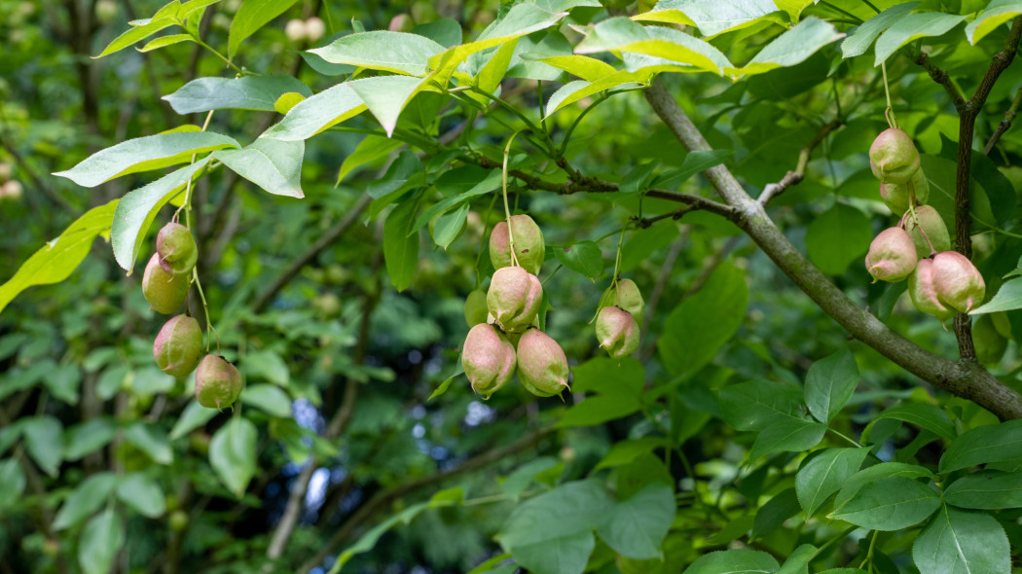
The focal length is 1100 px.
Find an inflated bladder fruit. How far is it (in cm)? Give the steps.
Pixel: (488, 359)
Endpoints: (485, 323), (489, 397)
Size in pixels = √((489 - 485)² + (397 - 323)²) = 74 px
True size ≈ 2.9 cm
Depth = focal length × true size / size in pixels = 1100 × 2.9 / 74 = 43.1 cm
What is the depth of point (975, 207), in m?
0.472
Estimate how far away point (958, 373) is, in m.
0.464
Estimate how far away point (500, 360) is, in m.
0.434
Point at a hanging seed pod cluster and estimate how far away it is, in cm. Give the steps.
Pixel: (917, 236)
Endpoints: (880, 134), (949, 318)
Size in pixels = √((949 - 880)² + (318 - 134)²) = 197 px
True size ≈ 7.5 cm
Depth = focal length × true size / size in pixels = 1100 × 7.5 / 197 = 41.9 cm
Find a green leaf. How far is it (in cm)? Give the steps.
Pixel: (143, 156)
Endpoints: (54, 173), (233, 139)
Size in pixels = √((233 - 54)² + (173 - 139)²) = 182 px
True size ≈ 7.2 cm
Depth = focal length × true size / size in pixels = 1100 × 7.2 / 182 = 43.5 cm
